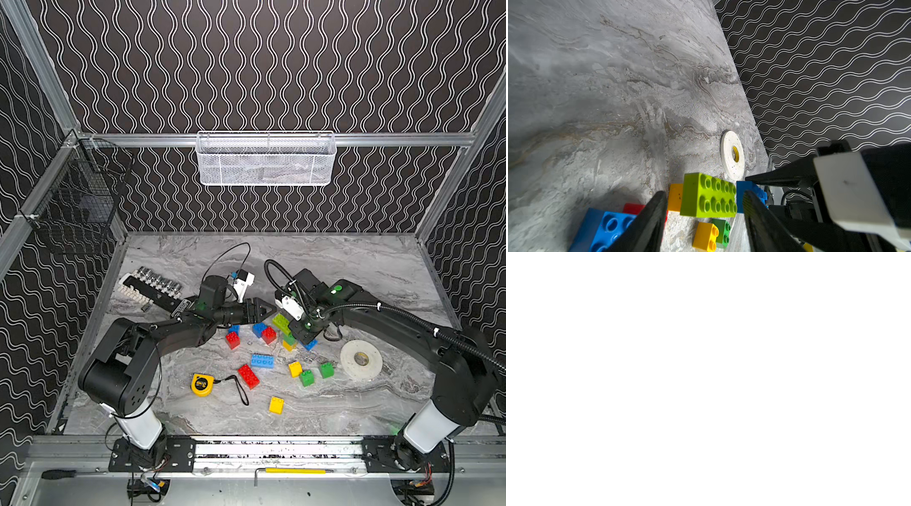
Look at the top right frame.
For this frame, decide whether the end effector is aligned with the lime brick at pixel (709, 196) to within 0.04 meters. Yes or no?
Yes.
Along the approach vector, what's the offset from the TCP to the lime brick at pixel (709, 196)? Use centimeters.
Around 2.1 centimeters.
